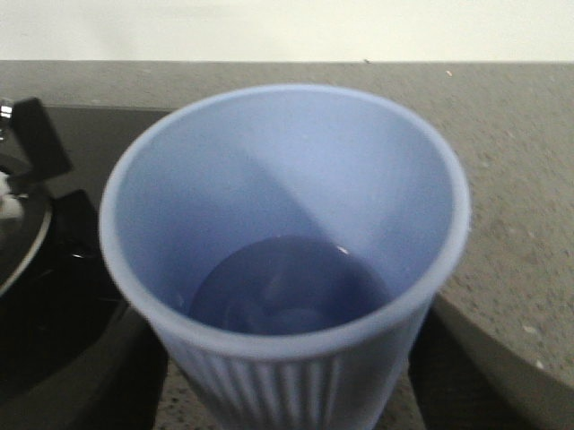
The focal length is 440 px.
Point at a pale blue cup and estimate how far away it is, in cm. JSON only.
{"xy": [335, 165], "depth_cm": 14.5}
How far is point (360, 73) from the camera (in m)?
0.390
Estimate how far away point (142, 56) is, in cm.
43.9
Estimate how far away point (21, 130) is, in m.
0.245
